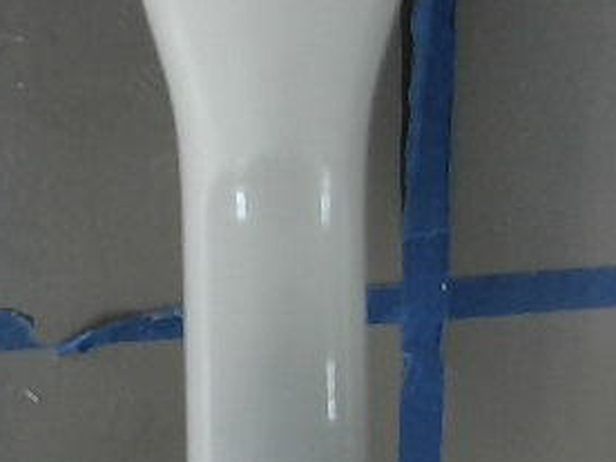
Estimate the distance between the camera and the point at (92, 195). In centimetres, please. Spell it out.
twenty-one centimetres
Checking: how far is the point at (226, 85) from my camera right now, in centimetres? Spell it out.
thirteen centimetres
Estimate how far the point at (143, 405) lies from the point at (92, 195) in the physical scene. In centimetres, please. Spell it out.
five centimetres
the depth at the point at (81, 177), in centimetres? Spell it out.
twenty-one centimetres
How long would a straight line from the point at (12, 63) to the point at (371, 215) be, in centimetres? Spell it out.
eight centimetres
